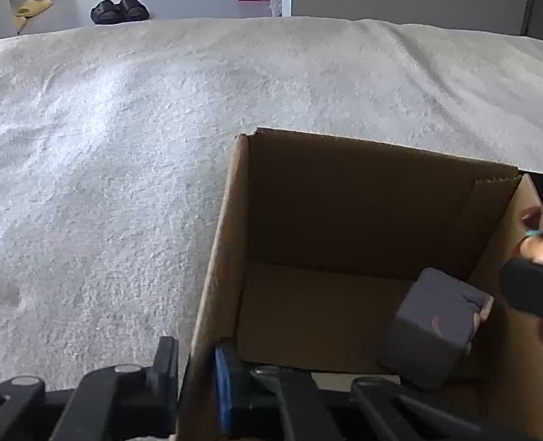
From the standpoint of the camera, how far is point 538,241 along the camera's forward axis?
0.485 ft

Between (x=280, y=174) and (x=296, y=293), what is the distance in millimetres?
71

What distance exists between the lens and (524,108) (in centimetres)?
48.0

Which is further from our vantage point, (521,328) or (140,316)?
(140,316)

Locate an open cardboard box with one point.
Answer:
(330, 169)

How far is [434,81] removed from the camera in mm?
518

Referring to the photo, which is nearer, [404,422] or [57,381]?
[404,422]

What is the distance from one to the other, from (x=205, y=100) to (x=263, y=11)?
1.69 metres

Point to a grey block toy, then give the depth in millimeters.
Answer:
(435, 329), 202 millimeters

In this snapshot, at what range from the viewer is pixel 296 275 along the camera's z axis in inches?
10.76

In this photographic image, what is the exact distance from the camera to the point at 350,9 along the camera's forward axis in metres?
1.49

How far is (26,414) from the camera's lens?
7.4cm

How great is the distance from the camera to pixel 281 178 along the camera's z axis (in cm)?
23.6

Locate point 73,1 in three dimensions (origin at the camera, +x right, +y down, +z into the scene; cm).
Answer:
(-103.6, -121.8, 220.1)

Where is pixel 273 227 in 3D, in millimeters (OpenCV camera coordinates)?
(1, 4, 258)

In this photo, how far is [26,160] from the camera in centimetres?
38.3

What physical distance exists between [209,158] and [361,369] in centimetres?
22.1

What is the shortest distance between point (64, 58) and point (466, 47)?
55.6 cm

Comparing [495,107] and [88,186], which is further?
[495,107]
